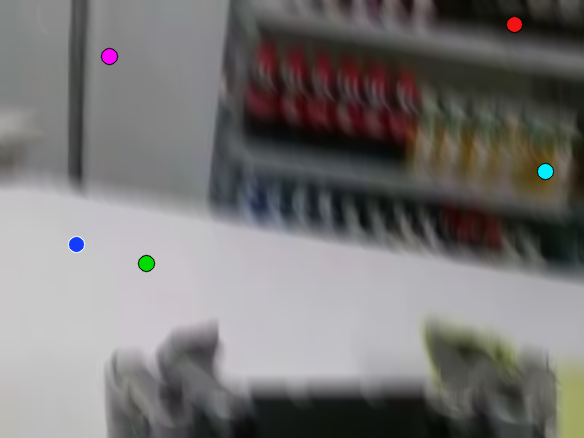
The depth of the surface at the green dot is forty-nine centimetres.
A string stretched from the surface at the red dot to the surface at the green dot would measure one hundred seventeen centimetres.
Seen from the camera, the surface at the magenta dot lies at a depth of one hundred eighty-four centimetres.
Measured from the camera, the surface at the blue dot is fifty-one centimetres away.
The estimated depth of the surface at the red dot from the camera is one hundred twenty-seven centimetres.
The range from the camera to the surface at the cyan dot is one hundred thirty-two centimetres.
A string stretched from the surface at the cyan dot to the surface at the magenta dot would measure one hundred forty-nine centimetres.
